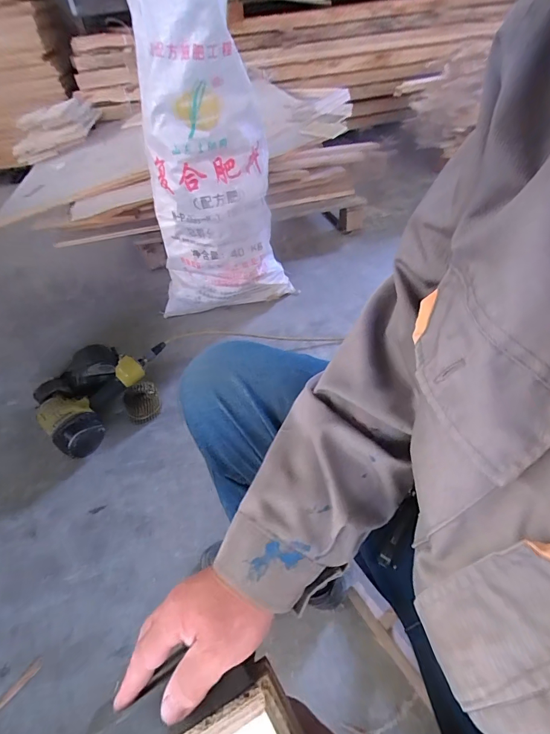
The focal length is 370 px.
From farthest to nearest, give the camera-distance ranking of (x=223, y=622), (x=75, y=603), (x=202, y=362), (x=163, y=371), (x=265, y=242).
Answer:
(x=265, y=242) > (x=163, y=371) > (x=75, y=603) > (x=202, y=362) > (x=223, y=622)

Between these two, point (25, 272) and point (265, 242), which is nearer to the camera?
point (265, 242)

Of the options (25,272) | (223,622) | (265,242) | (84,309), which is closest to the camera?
(223,622)

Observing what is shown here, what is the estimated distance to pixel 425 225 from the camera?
0.832ft

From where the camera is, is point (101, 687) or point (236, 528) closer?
point (236, 528)

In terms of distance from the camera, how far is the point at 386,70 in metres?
2.212

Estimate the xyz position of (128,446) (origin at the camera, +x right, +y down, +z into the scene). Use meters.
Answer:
(-0.383, 0.206, 0.951)

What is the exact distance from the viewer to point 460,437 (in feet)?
0.693

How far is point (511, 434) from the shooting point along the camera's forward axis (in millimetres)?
201

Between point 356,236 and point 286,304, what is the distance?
1.904 feet

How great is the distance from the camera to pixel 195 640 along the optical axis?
27.6cm

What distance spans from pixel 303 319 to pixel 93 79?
1.674 m

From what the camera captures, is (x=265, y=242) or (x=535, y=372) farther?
(x=265, y=242)

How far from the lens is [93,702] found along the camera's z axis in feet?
1.937

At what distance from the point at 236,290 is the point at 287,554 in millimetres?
1008

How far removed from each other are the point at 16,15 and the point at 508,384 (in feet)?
9.524

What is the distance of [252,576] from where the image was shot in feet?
0.944

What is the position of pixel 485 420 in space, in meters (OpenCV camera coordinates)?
(0.110, 0.028, 0.201)

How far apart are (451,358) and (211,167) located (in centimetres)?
93.4

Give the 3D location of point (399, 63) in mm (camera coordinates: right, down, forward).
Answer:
(731, -1783, 2240)

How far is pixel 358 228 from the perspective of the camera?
1703mm

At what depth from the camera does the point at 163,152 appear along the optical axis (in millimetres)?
921

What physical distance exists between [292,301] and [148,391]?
0.624 metres
